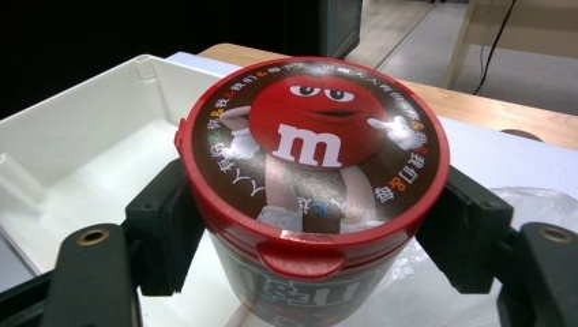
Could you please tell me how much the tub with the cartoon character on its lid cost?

I'm sorry, but I can't tell its price from the photo.

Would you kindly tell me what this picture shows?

It shows a gripper's black fingers on either side of a round M&M's tub, with an open white plastic bin or tray beside it.

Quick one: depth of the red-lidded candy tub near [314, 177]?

66 mm

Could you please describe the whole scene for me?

A round tub with a red-rimmed lid, showing a red M&M's character on a brown background, sits between the black fingers of a gripper. To the left is an open white plastic bin or tray, and some clear plastic lies on the pale surface to the right. Behind them are a wood-coloured edge, a dark area and part of a floor.

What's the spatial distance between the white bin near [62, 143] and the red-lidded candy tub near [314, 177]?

333 mm

